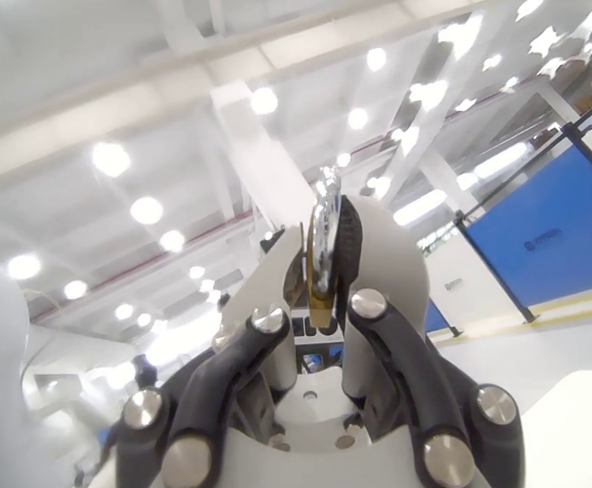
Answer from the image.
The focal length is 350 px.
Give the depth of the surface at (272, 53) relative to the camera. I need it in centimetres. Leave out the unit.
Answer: 292.0
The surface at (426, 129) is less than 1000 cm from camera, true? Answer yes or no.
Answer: yes
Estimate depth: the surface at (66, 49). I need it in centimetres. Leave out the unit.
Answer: 258.0
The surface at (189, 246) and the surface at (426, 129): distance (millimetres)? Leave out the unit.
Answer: 3840
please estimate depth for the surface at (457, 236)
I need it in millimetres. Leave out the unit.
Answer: 3471
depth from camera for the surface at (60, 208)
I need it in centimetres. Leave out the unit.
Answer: 359.2
